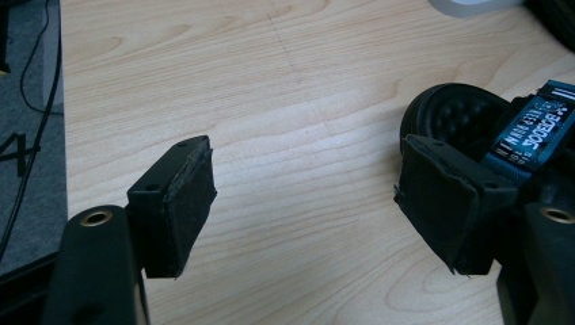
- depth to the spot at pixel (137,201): 7.1 cm
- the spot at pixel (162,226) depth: 7.3 cm
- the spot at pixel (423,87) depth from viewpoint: 21.4 cm
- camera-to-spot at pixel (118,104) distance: 19.1 cm
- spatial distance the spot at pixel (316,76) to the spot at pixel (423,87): 7.9 cm
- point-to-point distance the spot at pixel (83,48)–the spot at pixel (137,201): 20.1 cm
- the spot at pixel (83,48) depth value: 21.0 cm
